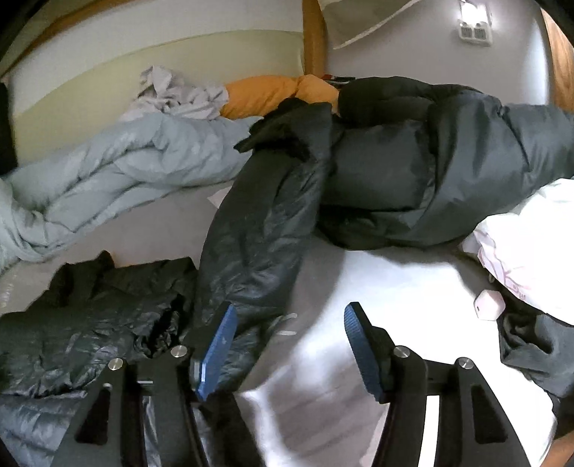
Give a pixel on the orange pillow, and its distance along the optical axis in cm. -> x=269, y=91, 72.1 cm
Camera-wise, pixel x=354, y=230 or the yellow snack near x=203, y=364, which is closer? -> No yellow snack in this image
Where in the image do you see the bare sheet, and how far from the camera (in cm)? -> x=366, y=278, 28.8 cm
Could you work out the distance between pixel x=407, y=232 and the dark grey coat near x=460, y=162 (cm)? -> 10.5 cm
